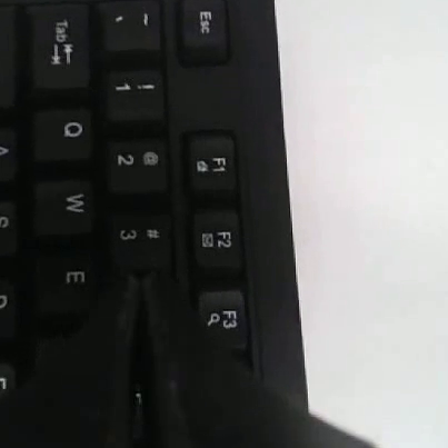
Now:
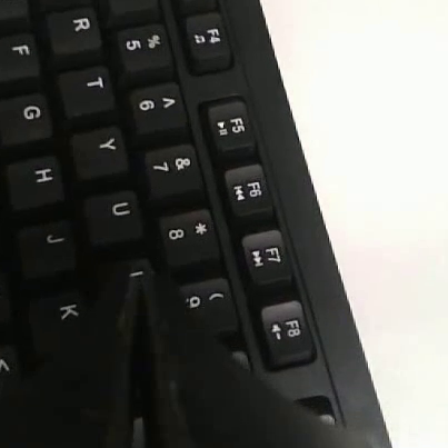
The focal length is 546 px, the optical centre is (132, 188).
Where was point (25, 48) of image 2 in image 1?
[4, 381]
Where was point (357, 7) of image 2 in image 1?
[428, 339]
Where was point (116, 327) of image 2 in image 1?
on the gripper
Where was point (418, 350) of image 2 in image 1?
out of view
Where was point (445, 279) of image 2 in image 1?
out of view
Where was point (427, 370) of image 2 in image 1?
out of view
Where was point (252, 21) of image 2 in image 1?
[290, 382]
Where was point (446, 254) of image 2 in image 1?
out of view
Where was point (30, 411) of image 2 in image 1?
on the gripper
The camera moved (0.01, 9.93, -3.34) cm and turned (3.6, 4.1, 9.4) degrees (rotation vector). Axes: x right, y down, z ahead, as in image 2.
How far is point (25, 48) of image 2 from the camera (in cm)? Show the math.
Same point in image 1: (4, 381)
Lens distortion: small
Without the rotation = (4, 381) rotated by (-3.6, -4.1, -9.4) degrees = (-4, 447)
Shift in y = 447 - 48 = 399 px
Pixels from centre = 447 - 188 = 259 px
Depth = (focal length · move down - pixels from centre · move ahead) / shift = (546 · 9.93 - 259 · (-3.34)) / 399 = (5421.78 - (-865.06)) / 399 = 6286.84 / 399 = 15.8 cm
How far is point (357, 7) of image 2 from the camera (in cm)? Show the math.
Same point in image 1: (428, 339)
Lens distortion: small
Without the rotation = (428, 339) rotated by (-3.6, -4.1, -9.4) degrees = (406, 323)
Shift in y = 323 - 7 = 316 px
Pixels from centre = 323 - 188 = 135 px
Depth = (focal length · move down - pixels from centre · move ahead) / shift = (546 · 9.93 - 135 · (-3.34)) / 316 = (5421.78 - (-450.9)) / 316 = 5872.68 / 316 = 18.6 cm
